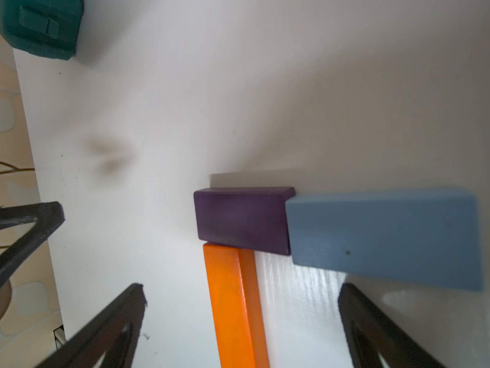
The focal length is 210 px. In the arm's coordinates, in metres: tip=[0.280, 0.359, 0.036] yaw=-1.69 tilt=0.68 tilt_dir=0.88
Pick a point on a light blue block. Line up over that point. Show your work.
Light blue block: at (383, 236)
Going straight down, the gripper lands at: (269, 269)
Error right in the picture ~ 0.052 m
Error up in the picture ~ 0.033 m
Picture right, in the arm's axes = (cos(yaw), sin(yaw)) = (cos(-1.69), sin(-1.69)) = (-0.119, -0.993)
Picture up, in the arm's axes = (-sin(yaw), cos(yaw)) = (0.993, -0.119)
Move = error right * picture right + error up * picture up = 0.052 * (-0.119, -0.993) + 0.033 * (0.993, -0.119) = (0.027, -0.056) m
Target = tip + move = (0.280, 0.359) + (0.027, -0.056) = (0.307, 0.303) m
Length of the move = sqrt(0.027**2 + (-0.056)**2) = 0.062 m
Lined up already (within 0.02 m)? 0.062 >= 0.02, so no
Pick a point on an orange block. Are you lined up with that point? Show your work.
Orange block: at (235, 303)
Going straight down, the gripper lands at: (269, 269)
Error right in the picture ~ -0.017 m
Error up in the picture ~ -0.020 m
Picture right, in the arm's axes = (cos(yaw), sin(yaw)) = (cos(-1.69), sin(-1.69)) = (-0.119, -0.993)
Picture up, in the arm's axes = (-sin(yaw), cos(yaw)) = (0.993, -0.119)
Move = error right * picture right + error up * picture up = -0.017 * (-0.119, -0.993) + (-0.020) * (0.993, -0.119) = (-0.018, 0.019) m
Target = tip + move = (0.280, 0.359) + (-0.018, 0.019) = (0.262, 0.378) m
Length of the move = sqrt((-0.018)**2 + 0.019**2) = 0.026 m
Lined up (within 0.02 m)? 0.026 >= 0.02, so no
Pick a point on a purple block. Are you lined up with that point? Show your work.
Purple block: at (242, 220)
Going straight down, the gripper lands at: (269, 269)
Error right in the picture ~ -0.010 m
Error up in the picture ~ 0.029 m
Picture right, in the arm's axes = (cos(yaw), sin(yaw)) = (cos(-1.69), sin(-1.69)) = (-0.119, -0.993)
Picture up, in the arm's axes = (-sin(yaw), cos(yaw)) = (0.993, -0.119)
Move = error right * picture right + error up * picture up = -0.010 * (-0.119, -0.993) + 0.029 * (0.993, -0.119) = (0.030, 0.006) m
Target = tip + move = (0.280, 0.359) + (0.030, 0.006) = (0.310, 0.365) m
Length of the move = sqrt(0.030**2 + 0.006**2) = 0.031 m
Lined up (within 0.02 m)? 0.031 >= 0.02, so no
